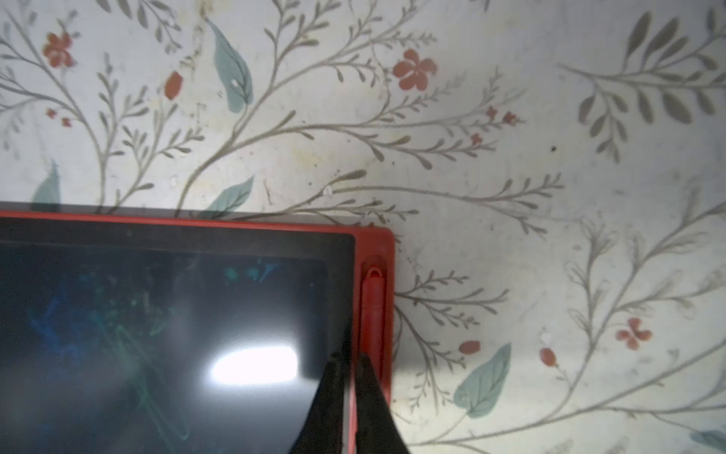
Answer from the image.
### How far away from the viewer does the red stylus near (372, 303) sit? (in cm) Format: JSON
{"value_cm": 9.9}

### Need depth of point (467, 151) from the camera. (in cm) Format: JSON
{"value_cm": 9.6}

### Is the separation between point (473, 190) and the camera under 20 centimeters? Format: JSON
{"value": true}

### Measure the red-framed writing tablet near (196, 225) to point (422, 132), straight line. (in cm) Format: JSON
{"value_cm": 9.3}

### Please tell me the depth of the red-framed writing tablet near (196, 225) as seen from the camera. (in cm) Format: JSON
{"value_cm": 10.0}

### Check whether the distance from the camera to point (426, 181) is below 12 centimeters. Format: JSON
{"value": true}

